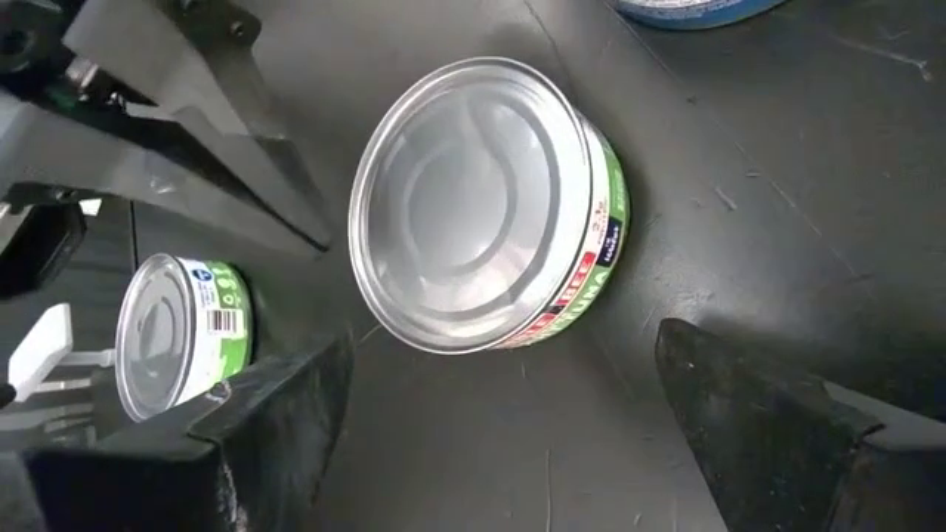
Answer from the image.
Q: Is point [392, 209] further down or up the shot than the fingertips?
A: up
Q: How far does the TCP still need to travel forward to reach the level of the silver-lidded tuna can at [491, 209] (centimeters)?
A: approx. 2.4 centimetres
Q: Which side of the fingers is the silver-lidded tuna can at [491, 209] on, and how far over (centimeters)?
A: 0.5 centimetres left
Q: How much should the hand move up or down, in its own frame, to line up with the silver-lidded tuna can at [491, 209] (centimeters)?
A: 2.6 centimetres up
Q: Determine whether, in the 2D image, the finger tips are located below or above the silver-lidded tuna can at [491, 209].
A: below
